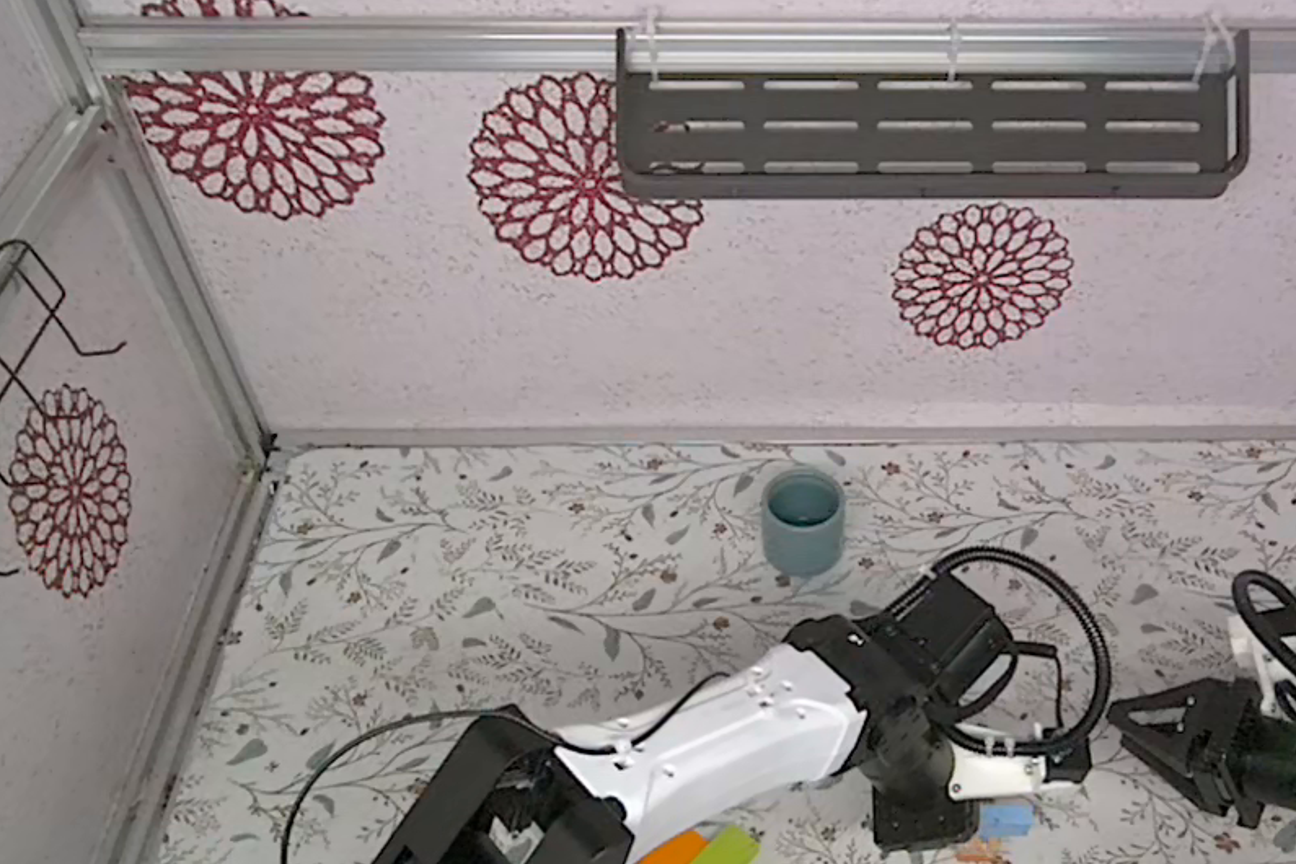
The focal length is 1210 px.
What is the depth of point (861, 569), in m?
1.132
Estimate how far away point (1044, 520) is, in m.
1.178
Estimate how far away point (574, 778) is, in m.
0.530
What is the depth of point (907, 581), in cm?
112.9
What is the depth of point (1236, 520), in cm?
117.8
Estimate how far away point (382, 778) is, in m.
1.000
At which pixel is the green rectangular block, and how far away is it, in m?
(726, 855), 0.953 m
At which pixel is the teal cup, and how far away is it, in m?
(804, 524), 1.092 m
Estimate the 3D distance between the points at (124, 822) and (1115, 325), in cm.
100.7
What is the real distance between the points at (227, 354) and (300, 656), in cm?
33.0
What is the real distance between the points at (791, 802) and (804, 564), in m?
0.235
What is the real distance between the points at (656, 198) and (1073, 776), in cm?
62.5
